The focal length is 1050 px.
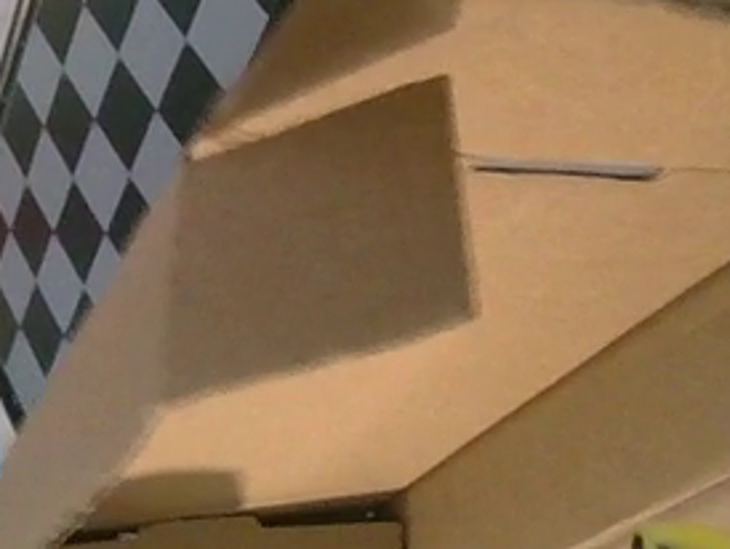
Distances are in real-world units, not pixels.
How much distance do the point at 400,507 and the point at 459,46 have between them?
236 mm

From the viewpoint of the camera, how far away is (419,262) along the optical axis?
116 mm

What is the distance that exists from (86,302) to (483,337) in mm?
334

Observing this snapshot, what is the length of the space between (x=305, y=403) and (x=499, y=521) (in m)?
0.083

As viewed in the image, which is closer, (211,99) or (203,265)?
(203,265)

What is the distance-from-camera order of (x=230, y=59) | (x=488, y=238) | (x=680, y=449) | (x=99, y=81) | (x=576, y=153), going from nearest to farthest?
(x=576, y=153)
(x=488, y=238)
(x=680, y=449)
(x=230, y=59)
(x=99, y=81)

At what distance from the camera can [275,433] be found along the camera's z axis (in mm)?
267

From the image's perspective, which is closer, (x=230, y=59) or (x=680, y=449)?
(x=680, y=449)

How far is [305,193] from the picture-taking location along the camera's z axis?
12.7cm

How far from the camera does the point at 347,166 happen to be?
12.7 cm

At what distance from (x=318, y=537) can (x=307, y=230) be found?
0.220m

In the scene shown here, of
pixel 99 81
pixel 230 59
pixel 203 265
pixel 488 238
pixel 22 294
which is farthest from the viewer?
pixel 22 294

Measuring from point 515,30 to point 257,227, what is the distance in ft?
0.138

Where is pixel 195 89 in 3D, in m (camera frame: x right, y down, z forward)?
(-0.071, -0.078, 0.432)

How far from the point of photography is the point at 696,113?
0.555 feet

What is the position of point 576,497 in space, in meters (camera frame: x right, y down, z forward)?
(0.053, 0.057, 0.282)

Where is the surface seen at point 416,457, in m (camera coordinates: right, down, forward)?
(0.014, 0.053, 0.315)

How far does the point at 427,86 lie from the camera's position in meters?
0.133

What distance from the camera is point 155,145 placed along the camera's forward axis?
0.459 meters

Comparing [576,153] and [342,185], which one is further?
[576,153]

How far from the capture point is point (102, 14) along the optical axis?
477 mm

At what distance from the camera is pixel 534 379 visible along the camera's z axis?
10.94 inches

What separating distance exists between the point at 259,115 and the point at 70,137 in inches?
16.14
